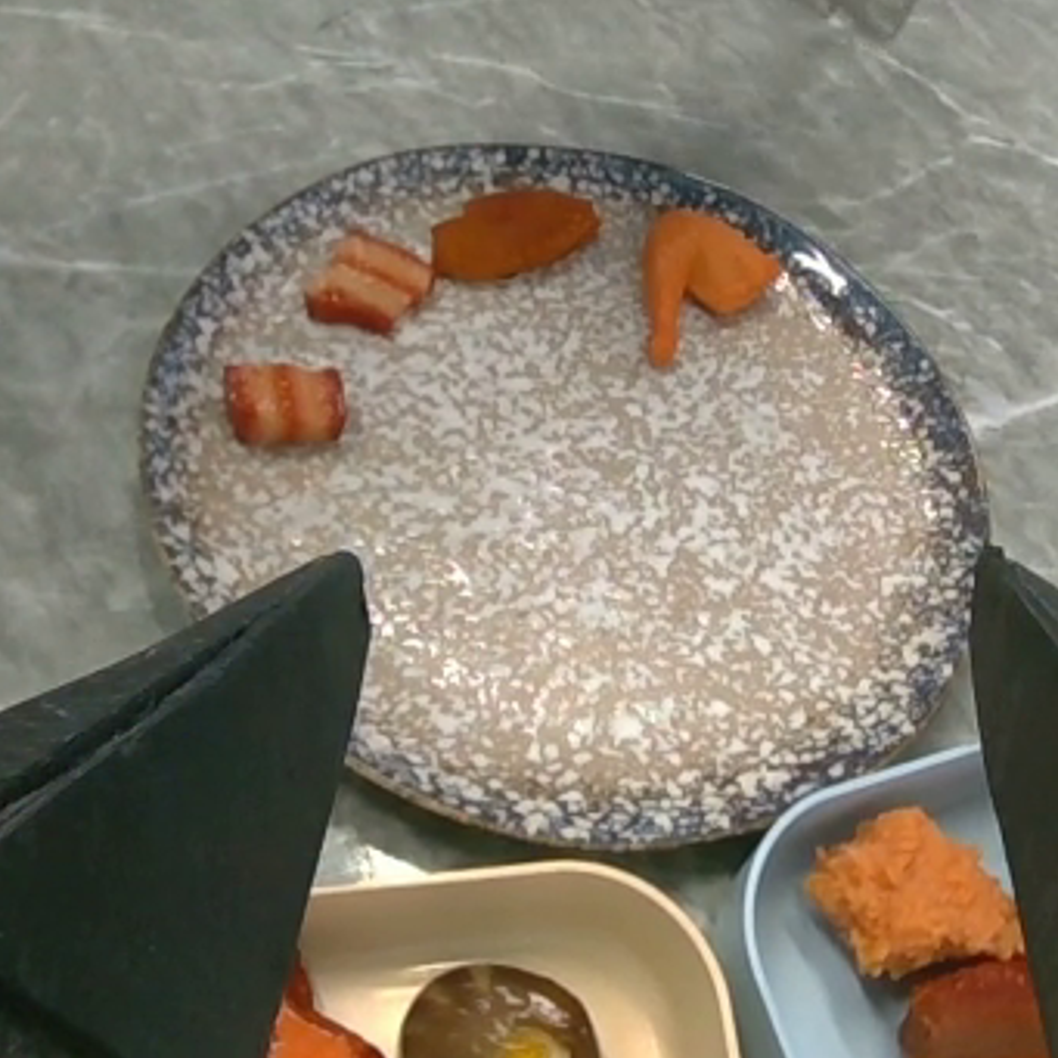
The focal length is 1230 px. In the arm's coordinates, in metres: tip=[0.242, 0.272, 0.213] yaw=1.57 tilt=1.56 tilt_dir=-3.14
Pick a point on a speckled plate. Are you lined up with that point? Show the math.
Speckled plate: at (591, 476)
Spot straight below the gripper: (494, 998)
Offset right in the picture ≈ 0.013 m
Offset up in the picture ≈ 0.163 m
Picture right, in the arm's axes = (cos(yaw), sin(yaw)) = (cos(1.57), sin(1.57)) = (0.001, 1.000)
Picture up, in the arm's axes = (-sin(yaw), cos(yaw)) = (-1.000, 0.001)
Move = offset right × picture right + offset up × picture up = 0.013 × (0.001, 1.000) + 0.163 × (-1.000, 0.001) = (-0.163, 0.013) m
Target = tip + move = (0.242, 0.272) + (-0.163, 0.013) = (0.079, 0.285) m
Length of the move = √((-0.163)² + 0.013²) = 0.164 m
Lined up (within 0.02 m)? 0.164 ≥ 0.02, so no
